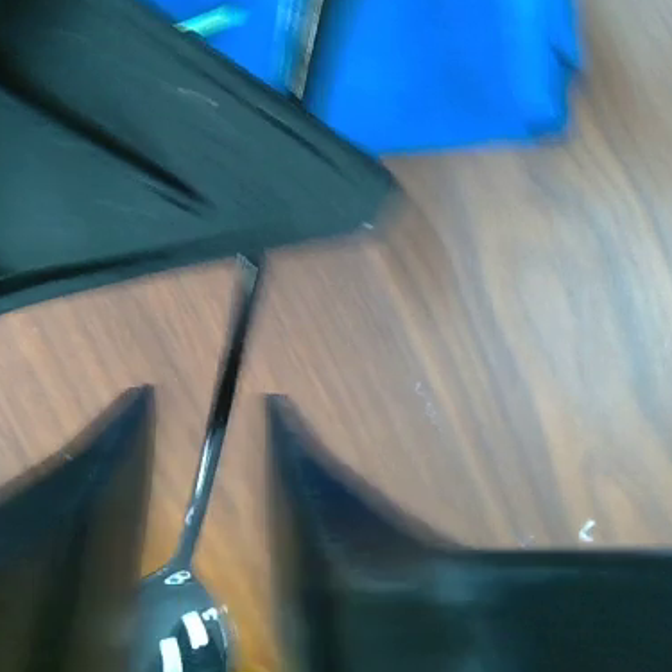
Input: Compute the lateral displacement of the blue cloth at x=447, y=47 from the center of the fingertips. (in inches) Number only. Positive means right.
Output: 2.9
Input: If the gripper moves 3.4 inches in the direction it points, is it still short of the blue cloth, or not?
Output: Yes
